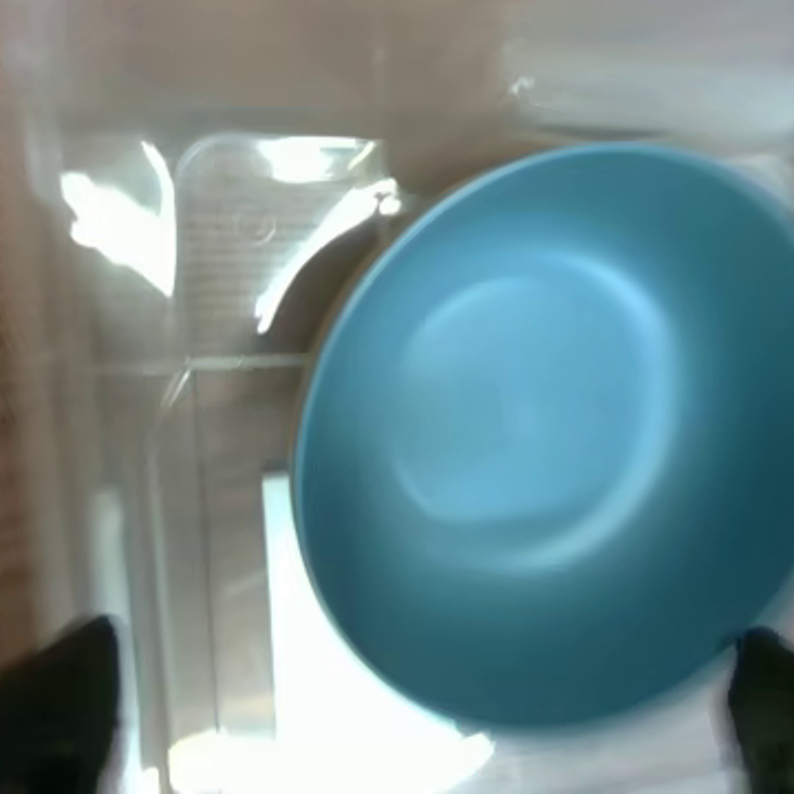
**State the lateral offset of the blue bowl located at <581, 431> with respect to the gripper tips. (in millimeters)**
Around 58 mm to the right.

**Determine if the end effector, advanced 80 mm along its pointing direction, would still be short of the blue bowl located at <581, 431>.**
yes

